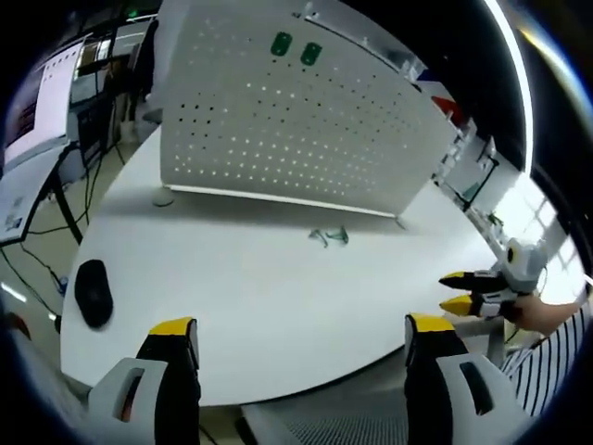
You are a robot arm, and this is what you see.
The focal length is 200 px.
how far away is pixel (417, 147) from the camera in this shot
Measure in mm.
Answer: 427 millimeters
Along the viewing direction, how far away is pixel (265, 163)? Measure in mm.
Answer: 373 millimeters
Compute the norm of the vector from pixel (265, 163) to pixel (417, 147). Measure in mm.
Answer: 396 millimeters
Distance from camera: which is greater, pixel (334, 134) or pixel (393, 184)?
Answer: Pixel (393, 184)
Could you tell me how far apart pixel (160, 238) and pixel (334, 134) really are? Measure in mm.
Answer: 375 millimeters
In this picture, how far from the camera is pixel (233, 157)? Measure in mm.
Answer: 344 millimeters
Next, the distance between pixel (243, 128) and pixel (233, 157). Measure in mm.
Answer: 61 millimeters
